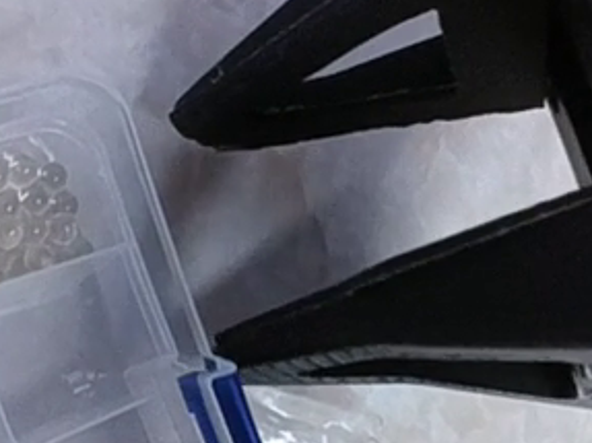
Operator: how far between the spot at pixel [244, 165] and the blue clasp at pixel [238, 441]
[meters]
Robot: 0.065 meters
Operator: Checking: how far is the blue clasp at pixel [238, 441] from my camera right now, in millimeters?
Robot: Around 119 millimeters.
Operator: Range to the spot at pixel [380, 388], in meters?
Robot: 0.165 meters, roughly.
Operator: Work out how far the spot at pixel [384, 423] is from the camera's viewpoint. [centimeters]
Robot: The depth is 16.3 centimeters.
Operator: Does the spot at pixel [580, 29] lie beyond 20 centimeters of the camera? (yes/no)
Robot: no
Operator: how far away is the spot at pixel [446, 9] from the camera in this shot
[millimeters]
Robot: That's 121 millimeters.
